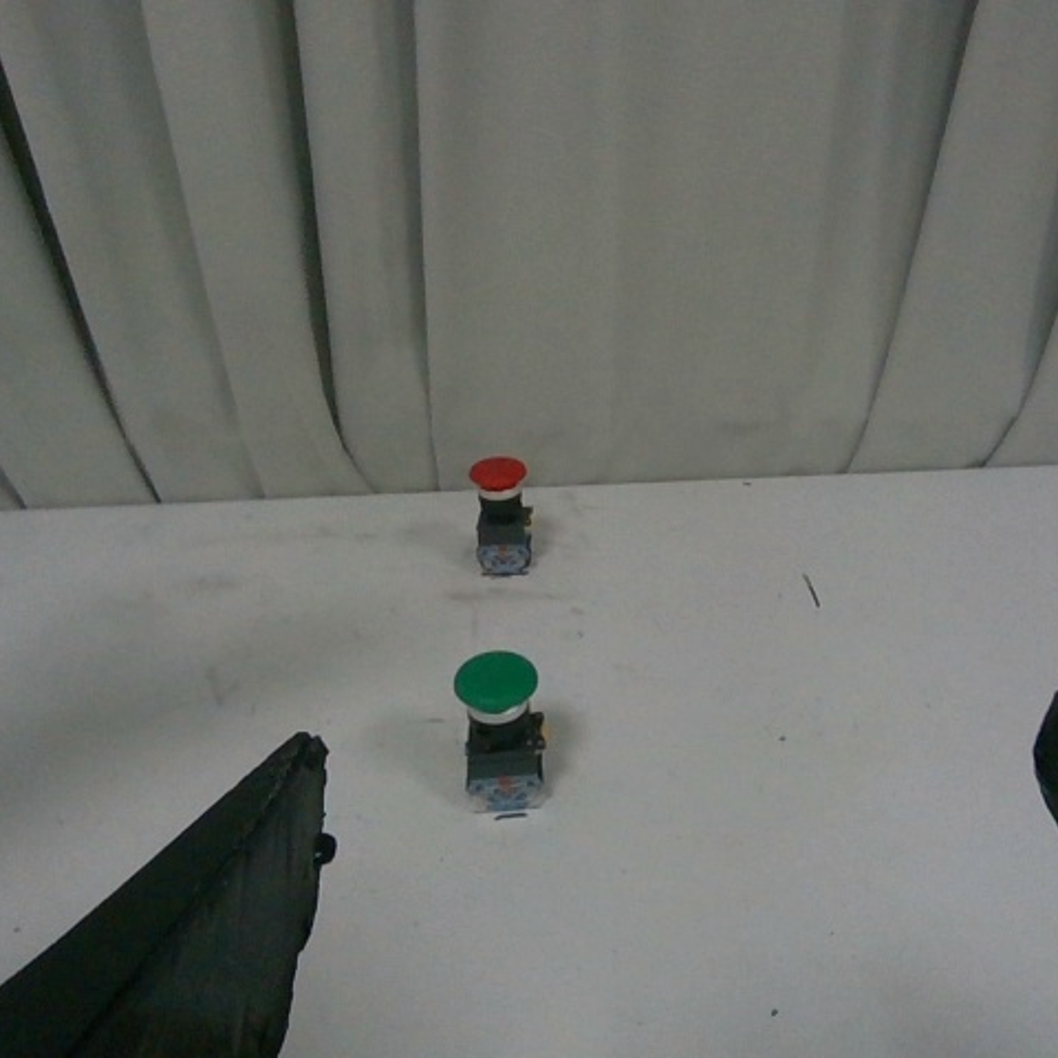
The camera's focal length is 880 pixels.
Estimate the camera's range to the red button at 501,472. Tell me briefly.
Looks like 57.9 centimetres.
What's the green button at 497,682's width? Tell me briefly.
About 3.5 centimetres, judging by the image.
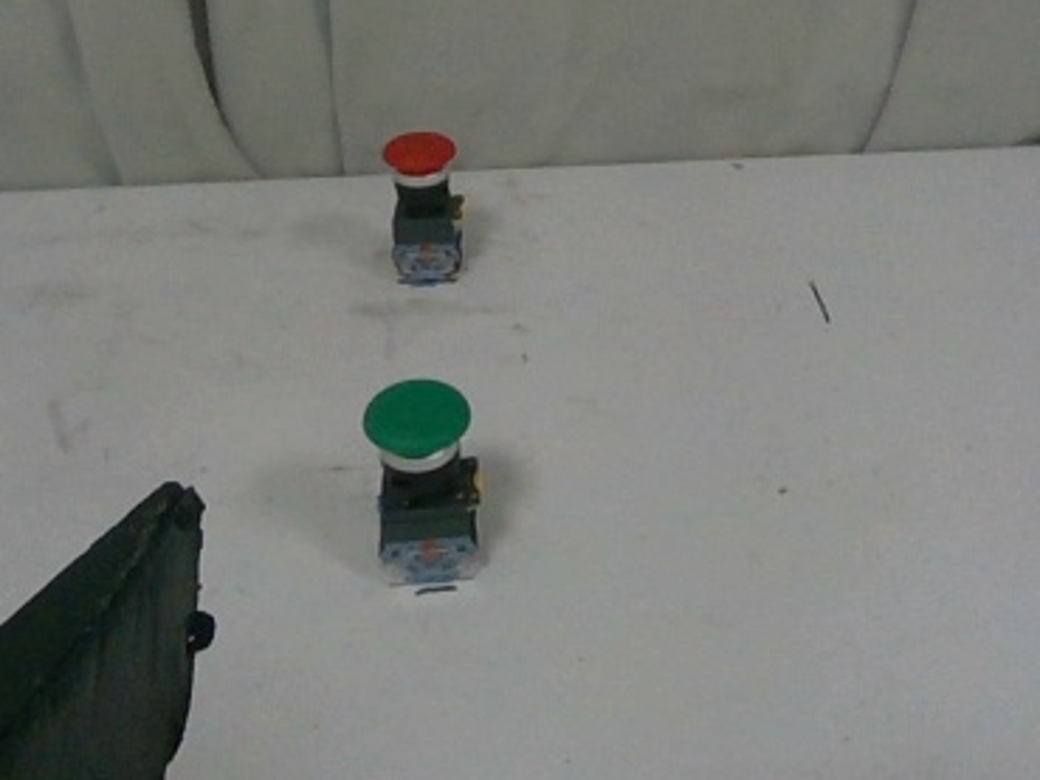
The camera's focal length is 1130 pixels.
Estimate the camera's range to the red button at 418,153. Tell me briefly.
Looks like 57.8 centimetres.
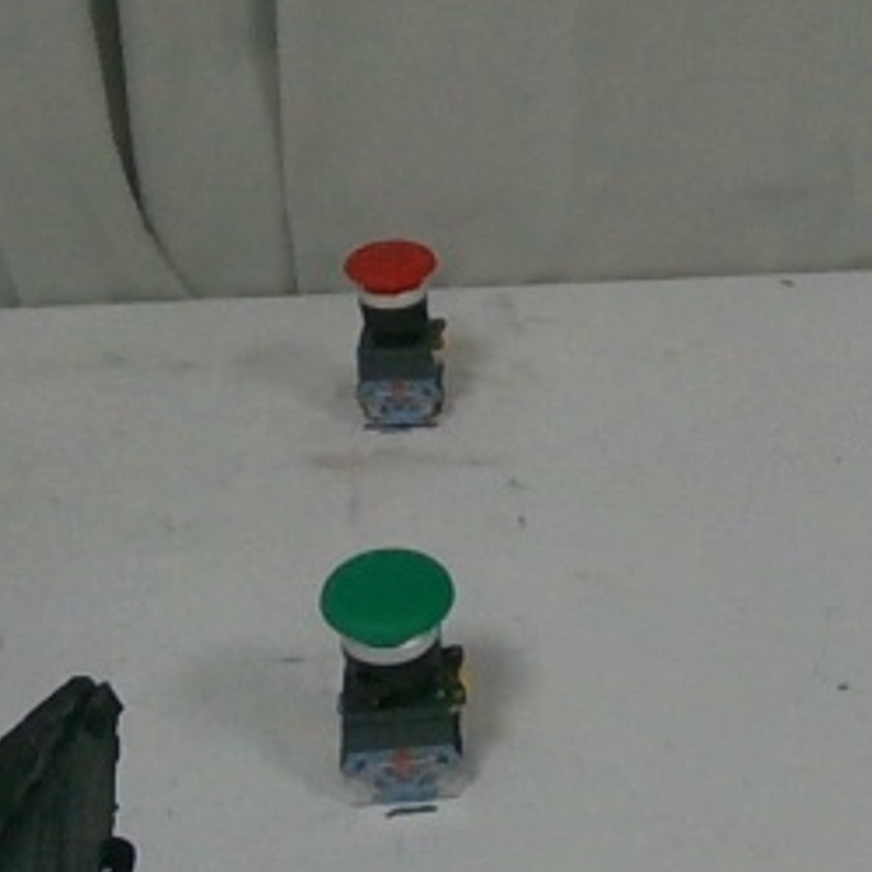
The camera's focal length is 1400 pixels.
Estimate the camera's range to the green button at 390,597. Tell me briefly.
Looks like 39.1 centimetres.
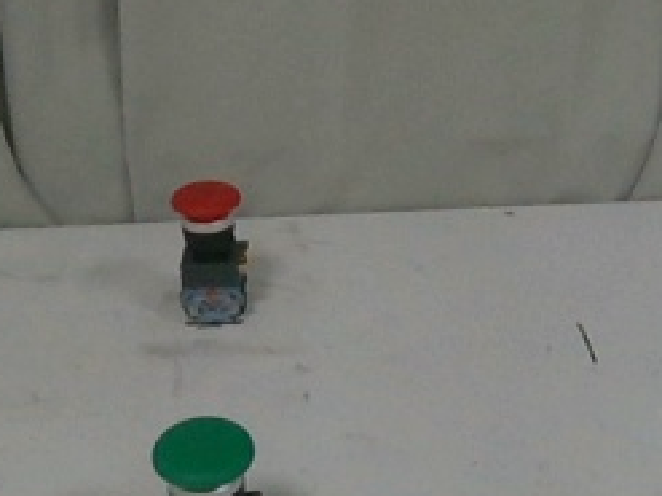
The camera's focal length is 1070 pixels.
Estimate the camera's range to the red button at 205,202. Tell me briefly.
Looks like 57.7 centimetres.
